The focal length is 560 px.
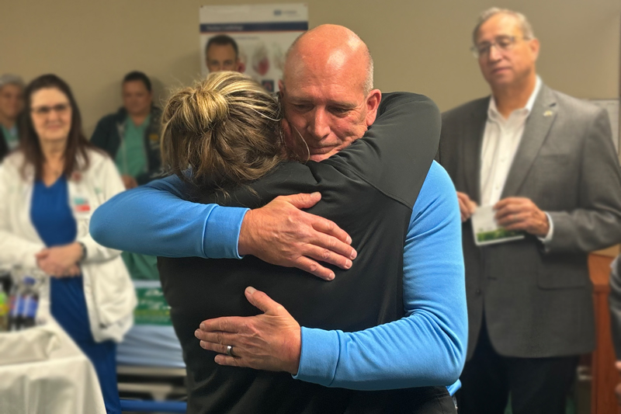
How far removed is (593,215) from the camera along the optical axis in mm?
1874

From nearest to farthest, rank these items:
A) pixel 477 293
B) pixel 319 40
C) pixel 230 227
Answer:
pixel 230 227, pixel 319 40, pixel 477 293

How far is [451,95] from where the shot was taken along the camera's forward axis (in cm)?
193

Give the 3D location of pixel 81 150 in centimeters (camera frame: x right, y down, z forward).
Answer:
(-88, -22, 213)

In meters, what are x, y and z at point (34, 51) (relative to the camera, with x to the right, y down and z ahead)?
(-1.07, -0.60, 2.16)

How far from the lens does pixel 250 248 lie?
3.38 ft

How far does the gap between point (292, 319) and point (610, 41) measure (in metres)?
1.54

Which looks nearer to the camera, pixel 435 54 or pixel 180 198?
pixel 180 198

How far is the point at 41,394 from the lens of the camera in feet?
6.55

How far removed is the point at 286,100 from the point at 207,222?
0.36m

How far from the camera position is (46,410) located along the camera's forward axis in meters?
2.00

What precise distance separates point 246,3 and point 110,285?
47.1 inches

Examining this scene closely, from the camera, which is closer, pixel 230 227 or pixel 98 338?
pixel 230 227

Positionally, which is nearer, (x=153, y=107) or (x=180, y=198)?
(x=180, y=198)

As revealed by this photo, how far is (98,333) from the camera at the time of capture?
219cm

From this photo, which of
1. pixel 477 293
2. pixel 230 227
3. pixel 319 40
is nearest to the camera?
pixel 230 227

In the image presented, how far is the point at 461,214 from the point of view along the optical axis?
193cm

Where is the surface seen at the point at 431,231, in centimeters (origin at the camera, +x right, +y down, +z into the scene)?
(25, 5, 115)

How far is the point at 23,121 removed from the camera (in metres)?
2.14

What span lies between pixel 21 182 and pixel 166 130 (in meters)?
1.27

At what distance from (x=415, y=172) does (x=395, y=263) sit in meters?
0.19

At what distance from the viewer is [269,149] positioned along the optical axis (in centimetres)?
112

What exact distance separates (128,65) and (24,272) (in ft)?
2.94
